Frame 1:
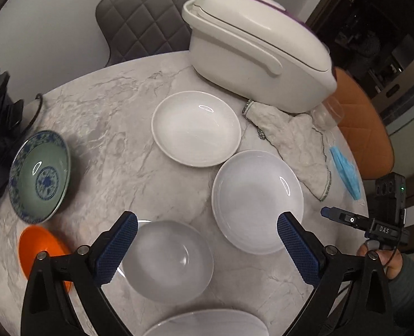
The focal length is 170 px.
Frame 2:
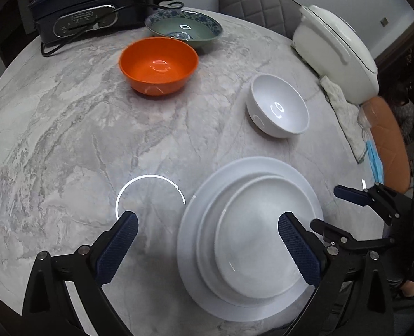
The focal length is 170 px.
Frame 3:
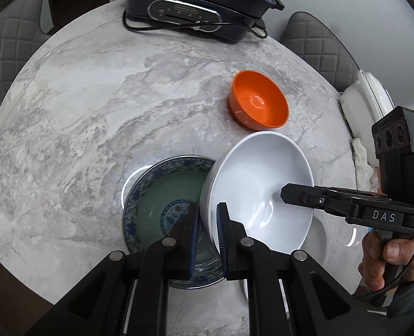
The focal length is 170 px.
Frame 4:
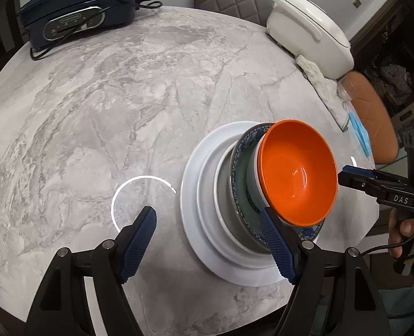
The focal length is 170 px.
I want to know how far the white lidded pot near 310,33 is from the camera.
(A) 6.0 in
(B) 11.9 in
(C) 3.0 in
B
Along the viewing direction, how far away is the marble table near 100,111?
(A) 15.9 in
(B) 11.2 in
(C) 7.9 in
C
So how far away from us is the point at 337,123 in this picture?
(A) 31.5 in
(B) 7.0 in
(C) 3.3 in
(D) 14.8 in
D
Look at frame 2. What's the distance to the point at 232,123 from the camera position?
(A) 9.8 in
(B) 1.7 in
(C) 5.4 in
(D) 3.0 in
A
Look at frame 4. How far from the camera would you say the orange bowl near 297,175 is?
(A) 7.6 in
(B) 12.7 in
A
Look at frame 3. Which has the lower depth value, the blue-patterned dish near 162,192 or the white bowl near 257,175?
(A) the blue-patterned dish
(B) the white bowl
B
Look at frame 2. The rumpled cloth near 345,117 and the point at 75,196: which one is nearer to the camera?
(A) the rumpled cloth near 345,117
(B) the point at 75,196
B
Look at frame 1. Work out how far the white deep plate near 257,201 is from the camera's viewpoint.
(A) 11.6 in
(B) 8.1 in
A
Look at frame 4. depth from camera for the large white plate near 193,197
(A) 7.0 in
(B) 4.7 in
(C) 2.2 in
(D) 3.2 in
A
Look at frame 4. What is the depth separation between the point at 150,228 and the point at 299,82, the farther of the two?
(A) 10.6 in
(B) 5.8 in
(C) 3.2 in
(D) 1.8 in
A
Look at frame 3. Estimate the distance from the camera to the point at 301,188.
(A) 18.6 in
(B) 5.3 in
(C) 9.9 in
B
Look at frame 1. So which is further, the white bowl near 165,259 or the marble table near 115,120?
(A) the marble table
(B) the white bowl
A
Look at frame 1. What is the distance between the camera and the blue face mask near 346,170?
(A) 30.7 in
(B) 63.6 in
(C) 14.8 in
C
